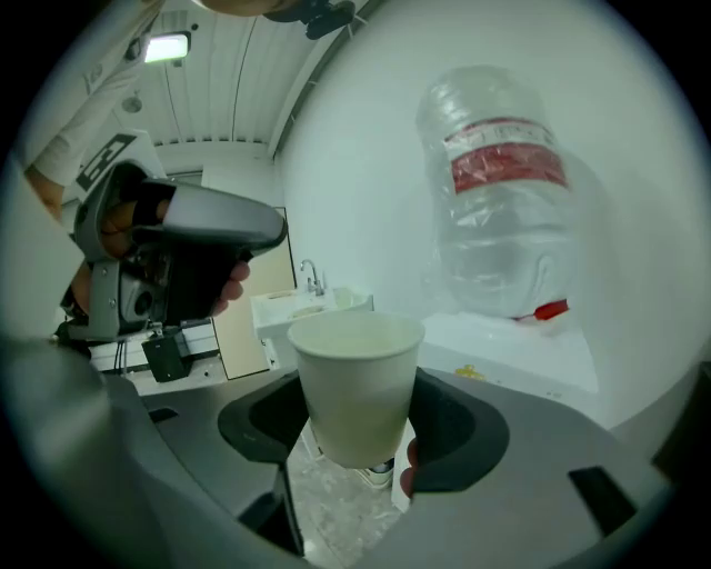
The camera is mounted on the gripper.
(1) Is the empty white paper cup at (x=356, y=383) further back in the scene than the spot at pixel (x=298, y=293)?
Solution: no
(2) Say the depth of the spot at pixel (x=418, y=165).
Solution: 47.7 centimetres
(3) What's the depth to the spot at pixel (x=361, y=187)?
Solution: 71.9 centimetres
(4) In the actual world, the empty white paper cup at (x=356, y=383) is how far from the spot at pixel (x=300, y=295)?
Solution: 132.8 centimetres
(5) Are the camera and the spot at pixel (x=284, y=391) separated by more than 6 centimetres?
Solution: yes
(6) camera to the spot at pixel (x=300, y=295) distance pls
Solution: 131.2 centimetres
